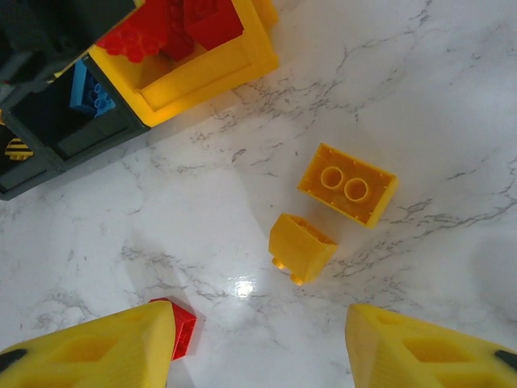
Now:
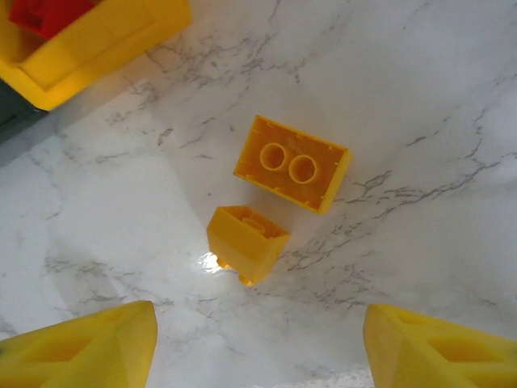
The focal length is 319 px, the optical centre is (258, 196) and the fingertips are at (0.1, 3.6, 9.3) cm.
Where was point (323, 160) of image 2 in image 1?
[374, 183]
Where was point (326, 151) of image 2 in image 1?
[377, 176]
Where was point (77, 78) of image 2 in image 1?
[179, 104]
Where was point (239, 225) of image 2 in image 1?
[299, 228]
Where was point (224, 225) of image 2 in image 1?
[286, 227]
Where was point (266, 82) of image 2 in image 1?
[329, 118]
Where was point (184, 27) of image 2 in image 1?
[270, 70]
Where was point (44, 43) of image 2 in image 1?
[161, 77]
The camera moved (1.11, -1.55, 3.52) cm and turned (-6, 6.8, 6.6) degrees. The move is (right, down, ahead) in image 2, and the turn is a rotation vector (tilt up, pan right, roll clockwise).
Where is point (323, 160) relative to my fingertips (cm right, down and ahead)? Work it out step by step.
Same point in image 1: (374, 183)
Lens distortion: small
With the camera's turn undone = (374, 183) rotated by (6, -6.8, -6.6) degrees = (330, 139)
Shift in y = 139 - 160 = -21 px
Pixels from centre = 139 - 196 = -57 px
Depth = (focal length * move down - pixels from centre * move ahead) / shift = (319 * (-1.55) - (-57) * 3.52) / (-21) = (-494.45 - (-200.64)) / (-21) = -293.81 / (-21) = 14.0 cm
Right of the camera = (x - centre x) * depth / focal length = (323 - 258) * 14.0 / 319 = 2.9 cm
Down from the camera = (y - centre y) * depth / focal length = (160 - 196) * 14.0 / 319 = -1.6 cm
From the fingertips = (right, down, depth) - fingertips = (2.9, -1.6, 14.0) - (0.1, 3.6, 9.3) = (2.8, -5.2, 4.7) cm
Would closing now pinch that exact spot? no
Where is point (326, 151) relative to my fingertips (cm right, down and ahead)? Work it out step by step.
Same point in image 1: (377, 176)
Lens distortion: small
With the camera's turn undone = (377, 176) rotated by (6, -6.8, -6.6) degrees = (332, 132)
Shift in y = 132 - 151 = -19 px
Pixels from centre = 132 - 196 = -64 px
Depth = (focal length * move down - pixels from centre * move ahead) / shift = (319 * (-1.55) - (-64) * 3.52) / (-19) = (-494.45 - (-225.28)) / (-19) = -269.17 / (-19) = 14.2 cm
Right of the camera = (x - centre x) * depth / focal length = (326 - 258) * 14.2 / 319 = 3.0 cm
Down from the camera = (y - centre y) * depth / focal length = (151 - 196) * 14.2 / 319 = -2.0 cm
From the fingertips = (right, down, depth) - fingertips = (3.0, -2.0, 14.2) - (0.1, 3.6, 9.3) = (2.9, -5.6, 4.9) cm
Would closing now pinch that exact spot? no
